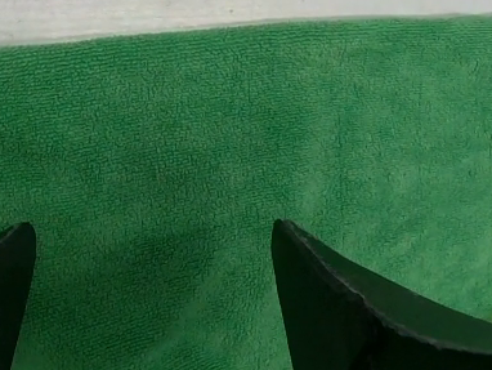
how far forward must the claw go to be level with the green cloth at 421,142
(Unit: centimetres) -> That'd be 6 cm.
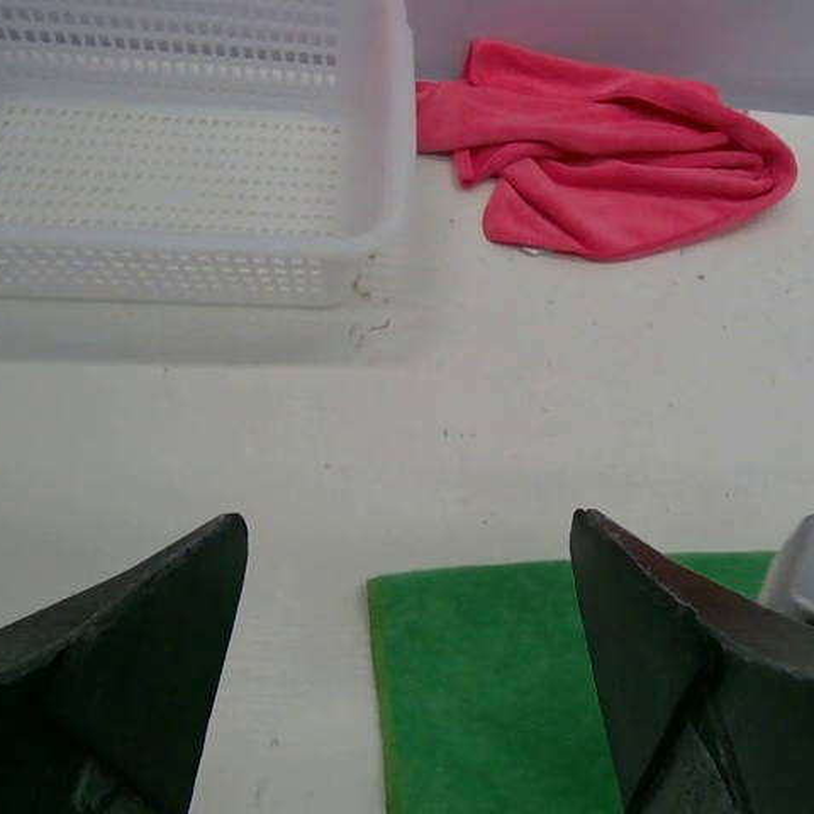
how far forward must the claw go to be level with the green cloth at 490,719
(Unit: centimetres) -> That'd be 3 cm.
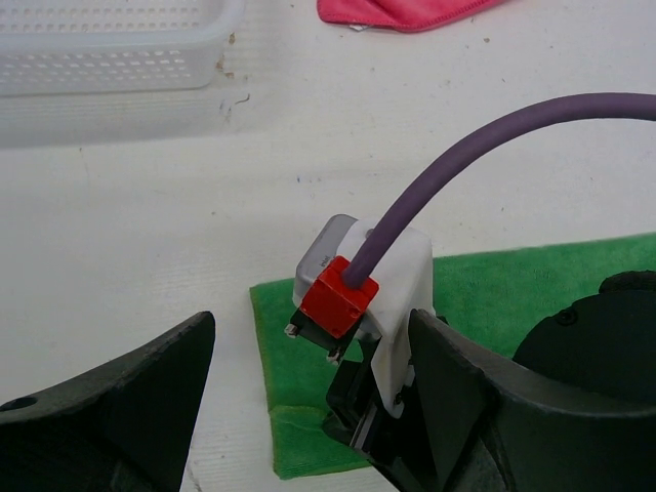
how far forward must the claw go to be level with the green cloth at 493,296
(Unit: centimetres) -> That'd be 12 cm.
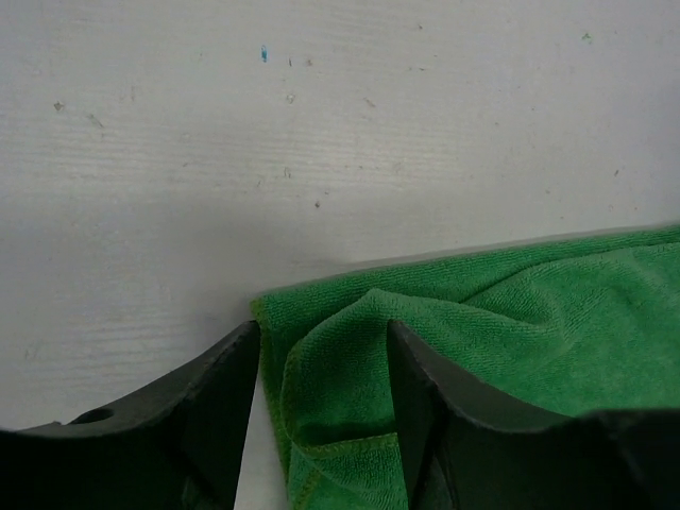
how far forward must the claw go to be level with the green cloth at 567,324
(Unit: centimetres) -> That'd be 3 cm.
